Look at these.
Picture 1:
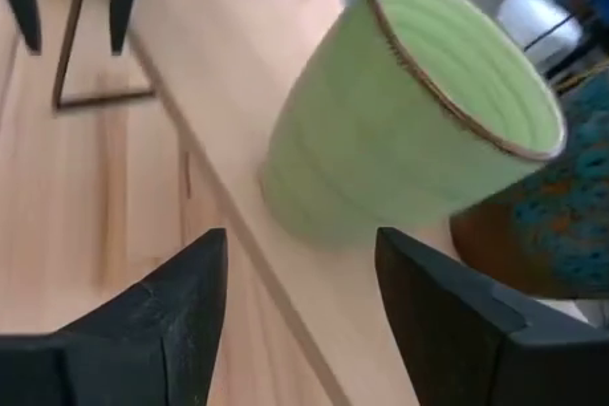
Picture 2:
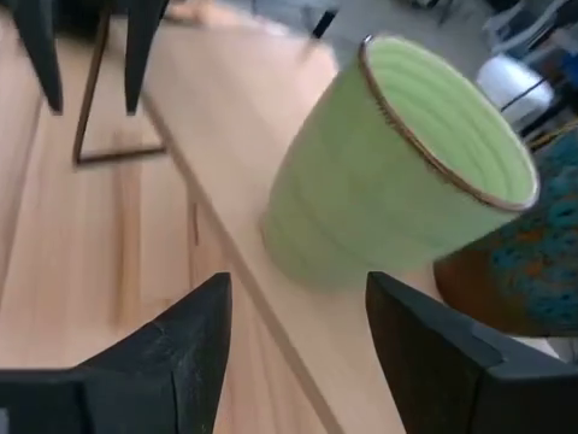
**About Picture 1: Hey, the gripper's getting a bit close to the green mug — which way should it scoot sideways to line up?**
right

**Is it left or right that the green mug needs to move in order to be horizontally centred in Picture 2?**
left

